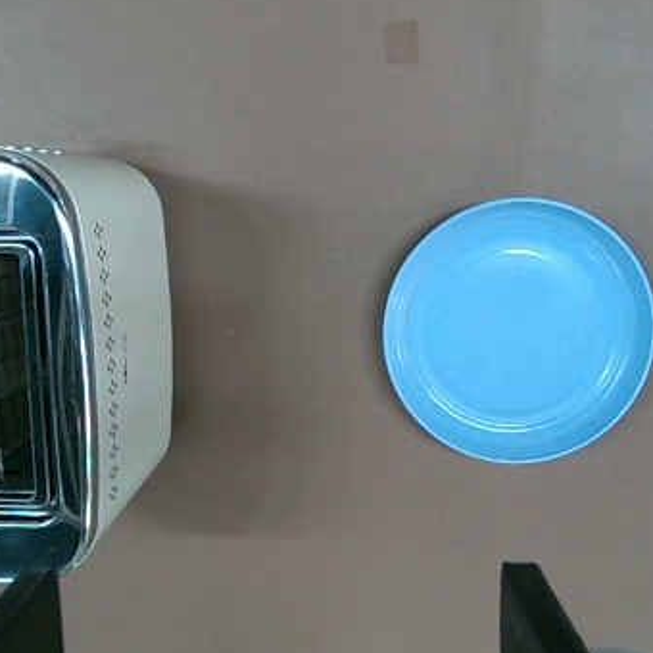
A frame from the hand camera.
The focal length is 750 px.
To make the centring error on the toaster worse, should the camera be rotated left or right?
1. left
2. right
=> 2
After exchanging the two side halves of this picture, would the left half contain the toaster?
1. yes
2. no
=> 2
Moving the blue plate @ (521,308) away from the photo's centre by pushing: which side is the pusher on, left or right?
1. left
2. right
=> 1
